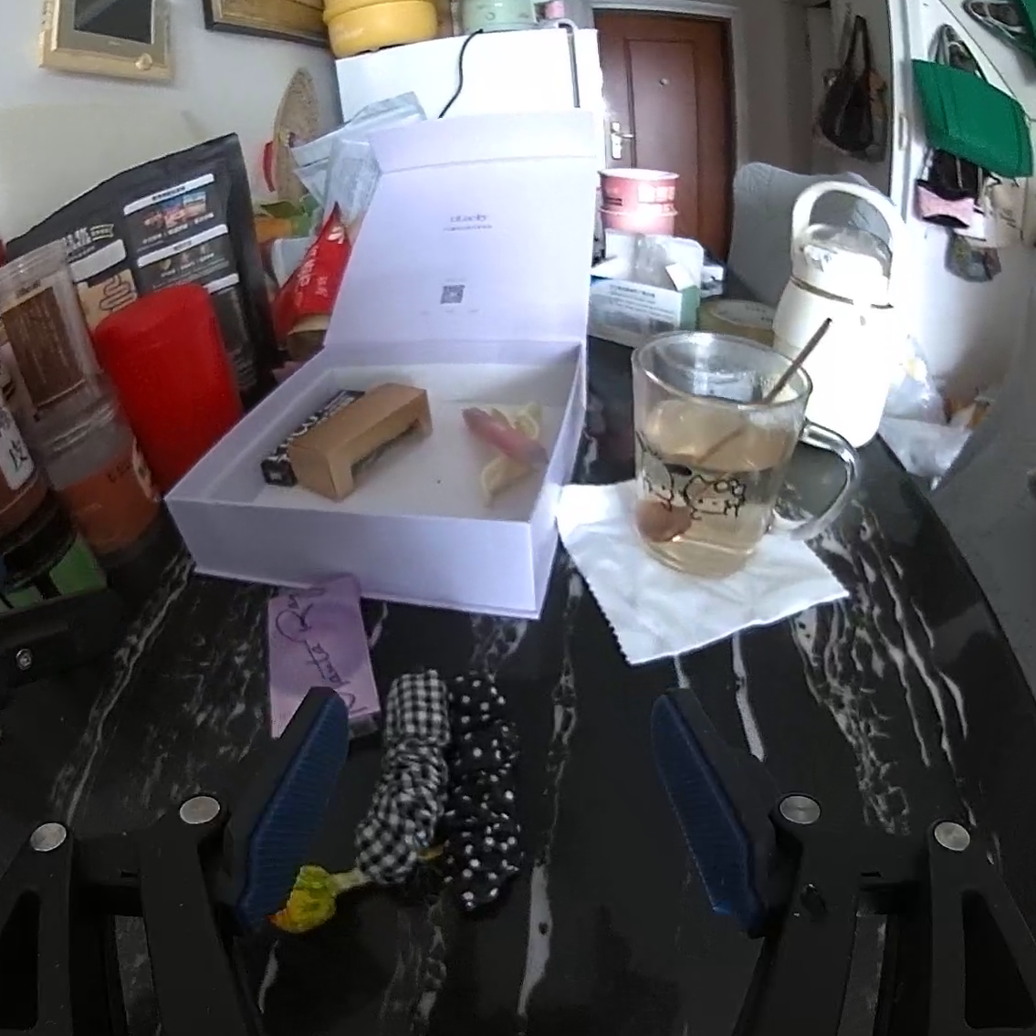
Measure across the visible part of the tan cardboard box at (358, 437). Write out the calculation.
Physical span ~ 11.5 cm
Endpoints: (296, 485), (423, 388)
Span in pixels = sqrt((423 - 296)**2 + (485 - 388)**2) = 160 px
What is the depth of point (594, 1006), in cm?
14.1
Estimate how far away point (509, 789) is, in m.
0.193
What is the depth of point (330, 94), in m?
0.902
